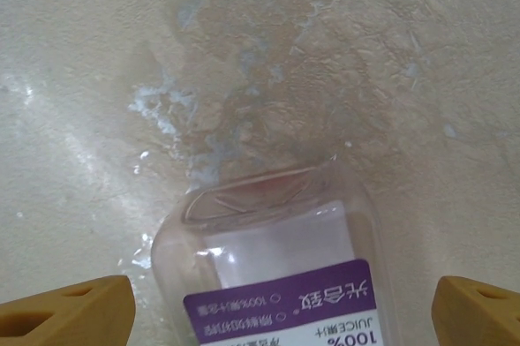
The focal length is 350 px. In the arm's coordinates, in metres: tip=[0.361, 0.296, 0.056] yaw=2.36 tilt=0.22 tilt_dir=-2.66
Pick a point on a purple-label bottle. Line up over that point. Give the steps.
Purple-label bottle: pixel (282, 274)
Where the gripper would land: (282, 291)
Offset right in the picture ≈ 0.001 m
Offset up in the picture ≈ 0.005 m
Picture right, in the arm's axes = (cos(yaw), sin(yaw)) = (cos(2.36), sin(2.36)) = (-0.710, 0.704)
Picture up, in the arm's axes = (-sin(yaw), cos(yaw)) = (-0.704, -0.710)
Move = offset right * picture right + offset up * picture up = 0.001 * (-0.710, 0.704) + 0.005 * (-0.704, -0.710) = (-0.004, -0.003) m
Goal = tip + move = (0.361, 0.296) + (-0.004, -0.003) = (0.357, 0.293) m
Length of the move = sqrt((-0.004)^2 + (-0.003)^2) = 0.005 m
Lined up already (within 0.02 m)? 0.005 < 0.02, so yes
